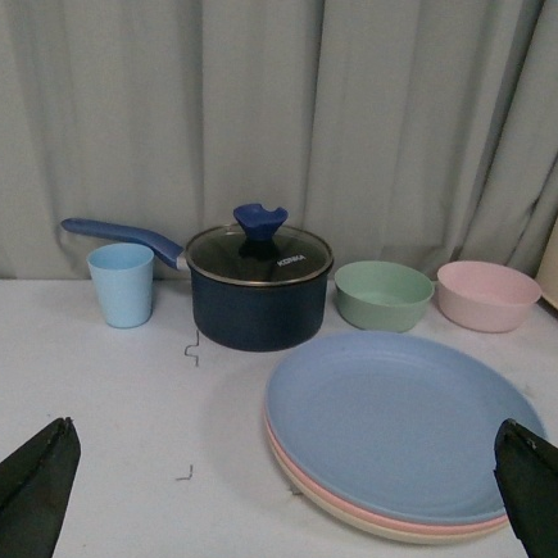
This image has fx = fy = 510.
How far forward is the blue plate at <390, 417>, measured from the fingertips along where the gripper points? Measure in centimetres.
Approx. 27.9 cm.
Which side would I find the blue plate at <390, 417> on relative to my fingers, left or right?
Right.
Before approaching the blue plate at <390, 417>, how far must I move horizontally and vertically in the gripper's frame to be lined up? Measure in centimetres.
13.8 cm right, 24.4 cm down.
